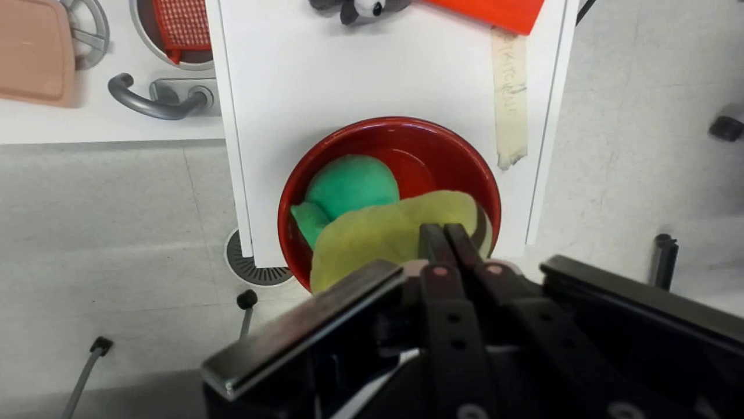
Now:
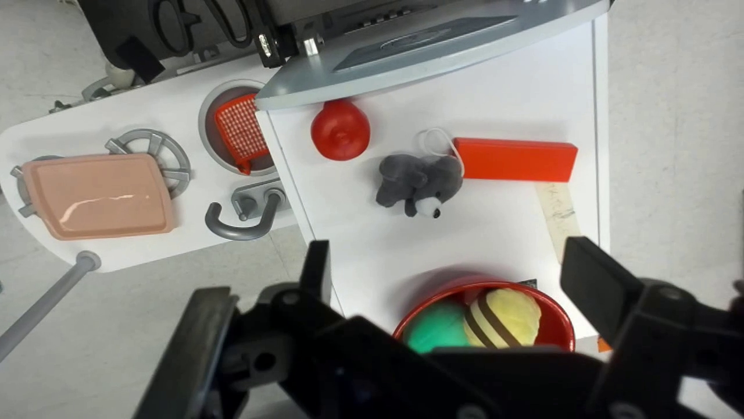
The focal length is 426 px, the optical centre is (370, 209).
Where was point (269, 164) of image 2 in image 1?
[204, 59]
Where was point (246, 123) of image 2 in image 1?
[188, 10]
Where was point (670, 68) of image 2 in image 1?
[616, 103]
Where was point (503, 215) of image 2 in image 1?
[450, 70]
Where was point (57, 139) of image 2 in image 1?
out of view
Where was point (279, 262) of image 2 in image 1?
[195, 211]
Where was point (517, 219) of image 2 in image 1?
[464, 80]
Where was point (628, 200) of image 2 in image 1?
[556, 224]
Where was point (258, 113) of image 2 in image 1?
out of view
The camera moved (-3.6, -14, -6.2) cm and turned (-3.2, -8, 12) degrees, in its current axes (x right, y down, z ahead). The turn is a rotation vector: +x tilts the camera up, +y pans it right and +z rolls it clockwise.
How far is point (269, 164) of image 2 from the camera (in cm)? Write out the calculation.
Same point in image 1: (204, 59)
Lens distortion: small
Without the rotation = (204, 59) rotated by (3.2, 8, -12) degrees = (238, 71)
Disparity in y = 71 - 164 = -93 px
Pixels from centre = 71 - 209 = -138 px
Depth = (focal length × move down - pixels from centre × move ahead) / disparity = (426 × (-14) - (-138) × (-6.2)) / (-93) = (-5964 - 855.6) / (-93) = -6819.6 / (-93) = 73.3 cm
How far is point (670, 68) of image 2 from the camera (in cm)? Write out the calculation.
Same point in image 1: (616, 103)
Lens distortion: small
Without the rotation = (616, 103) rotated by (3.2, 8, -12) degrees = (674, 4)
Disparity in y = 4 - 68 = -64 px
Pixels from centre = 4 - 209 = -205 px
Depth = (focal length × move down - pixels from centre × move ahead) / disparity = (426 × (-14) - (-205) × (-6.2)) / (-64) = (-5964 - 1271) / (-64) = -7235 / (-64) = 113.0 cm
